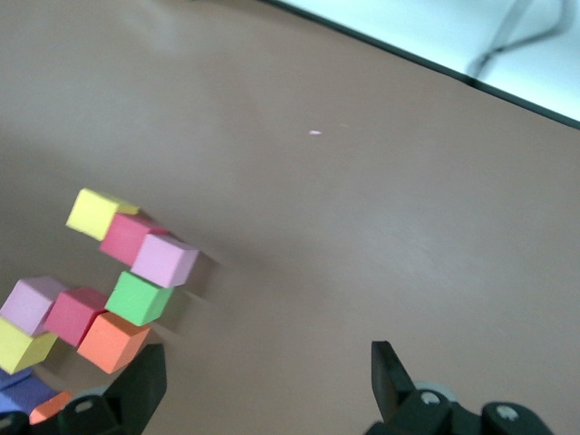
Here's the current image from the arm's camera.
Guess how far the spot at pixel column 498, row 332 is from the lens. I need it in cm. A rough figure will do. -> The camera is 49 cm from the spot at pixel column 498, row 332.
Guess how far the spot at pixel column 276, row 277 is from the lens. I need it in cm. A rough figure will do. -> The camera is 53 cm from the spot at pixel column 276, row 277.
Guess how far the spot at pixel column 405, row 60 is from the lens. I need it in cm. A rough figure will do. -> The camera is 53 cm from the spot at pixel column 405, row 60.
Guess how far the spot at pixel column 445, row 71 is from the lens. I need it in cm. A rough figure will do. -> The camera is 52 cm from the spot at pixel column 445, row 71.
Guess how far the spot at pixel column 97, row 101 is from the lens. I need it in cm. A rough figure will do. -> The camera is 58 cm from the spot at pixel column 97, row 101.
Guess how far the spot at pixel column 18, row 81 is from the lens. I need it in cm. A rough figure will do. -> The camera is 60 cm from the spot at pixel column 18, row 81.
